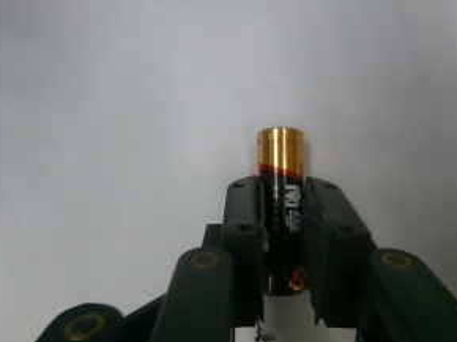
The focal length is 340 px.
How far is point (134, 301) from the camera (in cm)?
11.4
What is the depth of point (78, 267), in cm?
11.7
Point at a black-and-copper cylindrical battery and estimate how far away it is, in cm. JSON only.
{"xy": [278, 139], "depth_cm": 9.2}
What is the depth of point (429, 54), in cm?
11.6
